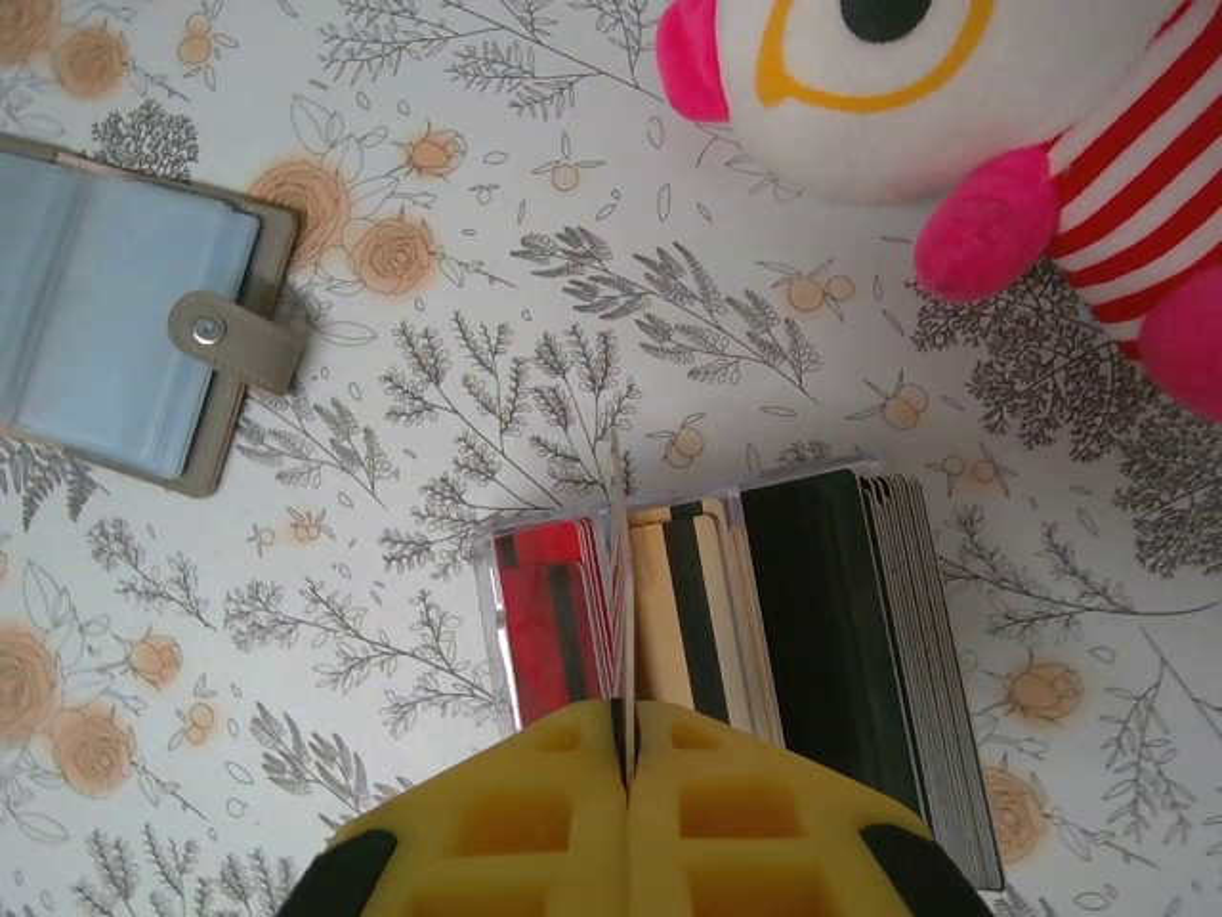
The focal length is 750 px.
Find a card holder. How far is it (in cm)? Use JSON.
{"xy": [138, 277], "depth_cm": 25.7}
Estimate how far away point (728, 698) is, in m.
0.174
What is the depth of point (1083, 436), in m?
0.224
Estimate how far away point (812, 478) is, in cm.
16.7
